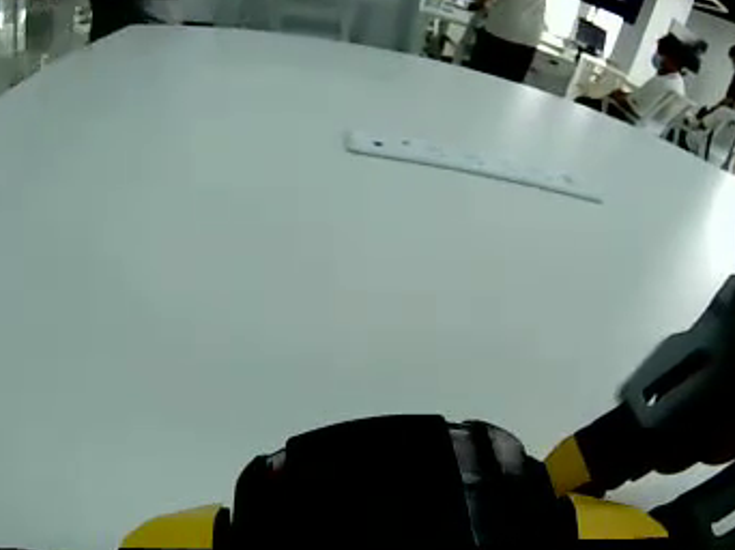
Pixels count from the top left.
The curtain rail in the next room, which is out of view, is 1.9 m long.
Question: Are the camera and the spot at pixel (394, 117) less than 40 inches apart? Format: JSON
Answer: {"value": true}

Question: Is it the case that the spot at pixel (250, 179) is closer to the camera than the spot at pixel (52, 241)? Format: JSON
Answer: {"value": false}

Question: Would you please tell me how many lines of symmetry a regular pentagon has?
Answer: A regular pentagon has five lines of symmetry.

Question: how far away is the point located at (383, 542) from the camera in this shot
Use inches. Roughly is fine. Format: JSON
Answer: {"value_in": 3}

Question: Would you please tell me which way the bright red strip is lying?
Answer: The strip is white, not red.

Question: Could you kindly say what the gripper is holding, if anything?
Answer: It isn't holding anything.

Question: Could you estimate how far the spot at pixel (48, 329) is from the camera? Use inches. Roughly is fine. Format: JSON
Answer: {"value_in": 7}

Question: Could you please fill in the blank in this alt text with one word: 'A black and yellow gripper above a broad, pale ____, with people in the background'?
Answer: Table

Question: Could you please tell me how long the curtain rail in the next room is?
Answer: 1.9 m

